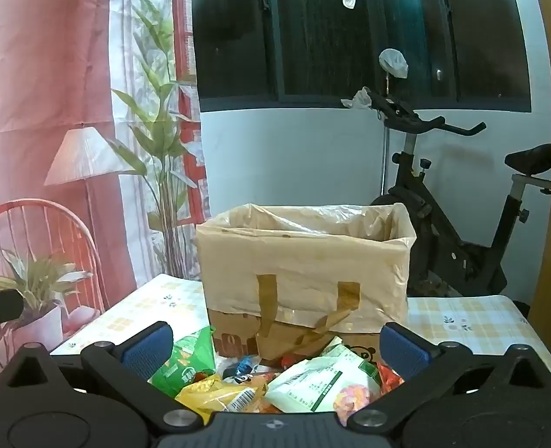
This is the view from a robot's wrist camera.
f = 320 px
Query: How far is the spot at (x=256, y=255) from the spot at (x=429, y=103), in centimetres? Just the number.
Result: 167.0
Query: How far apart, point to point, are the spot at (x=382, y=63) and the spot at (x=342, y=327), in centimetres? Just the number.
Result: 178.6
Query: How far is the spot at (x=342, y=327) from me, looking through this camera, in centimetres? Just the number.
Result: 40.5
Query: Give me the difference in range between the spot at (x=382, y=63) and the spot at (x=174, y=325), the first being farther. (Unit: centimetres) Just the number.
Result: 109.0
Query: Please tell me the depth of the spot at (x=256, y=255) as seen from the camera. (Unit: centimetres) Just the number.
Result: 42.7
Query: If I'm looking through this camera, how far away is the spot at (x=419, y=145), in centimetres? Just the number.
Result: 160.8
Query: Measure the straight-line distance from the spot at (x=174, y=325) to the spot at (x=419, y=145). (Unit: centimetres) Just the number.
Result: 154.4
